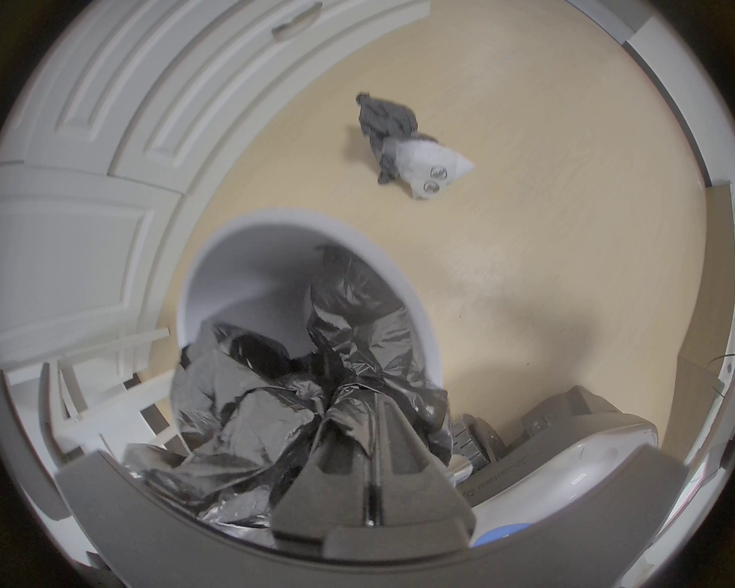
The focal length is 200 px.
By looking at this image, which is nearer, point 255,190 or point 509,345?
point 509,345

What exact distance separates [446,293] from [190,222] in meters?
0.611

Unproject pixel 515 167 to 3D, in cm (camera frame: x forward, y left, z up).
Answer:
(27.9, -27.7, 24.0)

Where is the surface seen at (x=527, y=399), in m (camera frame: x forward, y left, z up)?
(0.325, -0.344, -0.224)

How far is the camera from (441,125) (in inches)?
11.40

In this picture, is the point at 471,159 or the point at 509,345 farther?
the point at 509,345

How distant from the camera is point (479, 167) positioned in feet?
0.957

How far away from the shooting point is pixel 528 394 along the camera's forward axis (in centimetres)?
32.4

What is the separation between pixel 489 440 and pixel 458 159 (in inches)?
17.48

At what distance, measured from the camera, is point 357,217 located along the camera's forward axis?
33.8cm

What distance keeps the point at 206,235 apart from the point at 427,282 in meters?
0.524

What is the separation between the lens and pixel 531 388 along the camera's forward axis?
32.2 cm

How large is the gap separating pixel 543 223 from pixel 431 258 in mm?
236

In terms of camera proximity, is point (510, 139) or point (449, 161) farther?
point (510, 139)

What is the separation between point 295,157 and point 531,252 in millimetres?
491

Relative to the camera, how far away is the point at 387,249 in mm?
337

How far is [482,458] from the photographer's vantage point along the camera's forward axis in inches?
8.88

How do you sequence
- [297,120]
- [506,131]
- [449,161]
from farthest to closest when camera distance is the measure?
[297,120], [506,131], [449,161]

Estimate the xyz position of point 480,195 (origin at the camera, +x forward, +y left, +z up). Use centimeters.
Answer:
(30.0, -19.9, 17.5)

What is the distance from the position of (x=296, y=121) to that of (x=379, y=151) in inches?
9.33

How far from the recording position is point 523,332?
0.315m

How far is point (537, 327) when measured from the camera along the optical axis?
0.309 meters

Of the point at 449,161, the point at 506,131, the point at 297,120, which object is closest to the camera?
the point at 449,161
